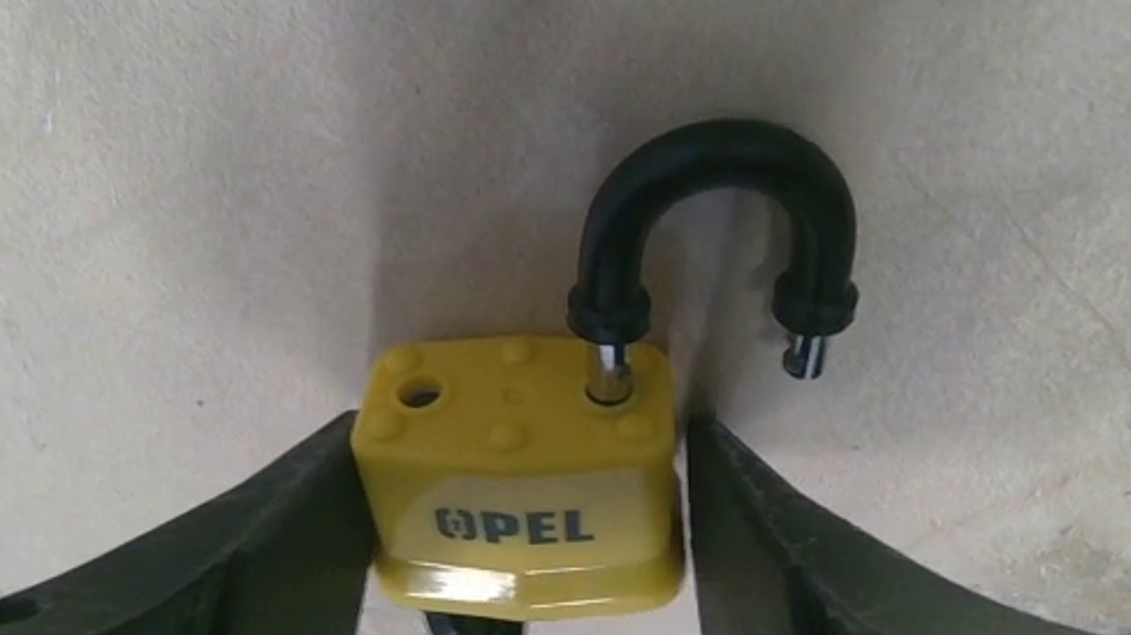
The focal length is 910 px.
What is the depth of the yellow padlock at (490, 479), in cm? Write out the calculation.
Physical size ≈ 4.1 cm
Opposite edges: (367, 486), (672, 470)
Apparent size = √((672 − 367)² + (486 − 470)²) = 305 px
Distance from the camera = focal length × physical size ÷ apparent size = 910 × 4.1 ÷ 305 = 12.2 cm
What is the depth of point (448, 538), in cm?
12.5
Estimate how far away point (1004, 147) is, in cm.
10.2
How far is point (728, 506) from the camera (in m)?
0.107
